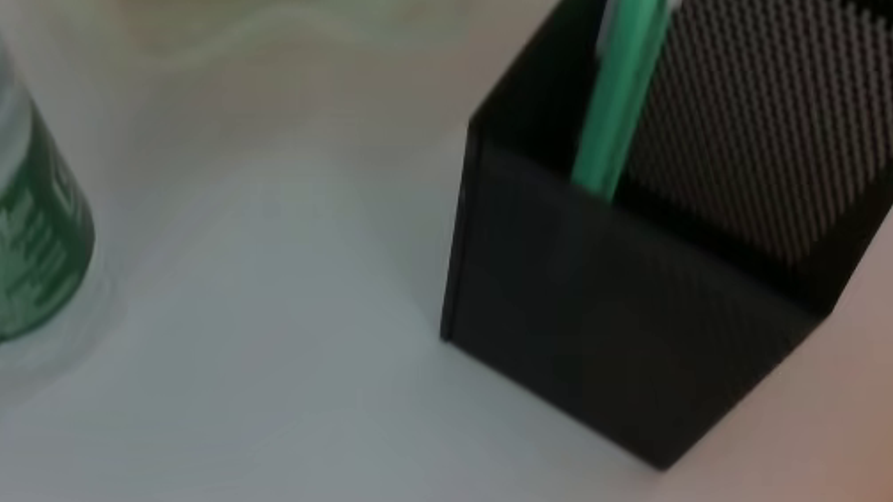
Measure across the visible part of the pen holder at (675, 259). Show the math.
Physical size ≈ 7.5 cm
Opposite edges: (509, 67), (851, 273)
Size in pixels = sqrt((851 - 509)^2 + (273 - 67)^2) = 399 px
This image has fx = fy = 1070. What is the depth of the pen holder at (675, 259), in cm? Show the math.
Distance = focal length * physical size / size in pixels = 1070 * 7.5 / 399 = 20.1 cm
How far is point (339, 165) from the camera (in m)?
0.32
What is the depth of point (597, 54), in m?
0.24
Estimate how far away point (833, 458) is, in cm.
28.4
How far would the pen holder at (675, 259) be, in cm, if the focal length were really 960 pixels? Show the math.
Distance = focal length * physical size / size in pixels = 960 * 7.5 / 399 = 18.0 cm
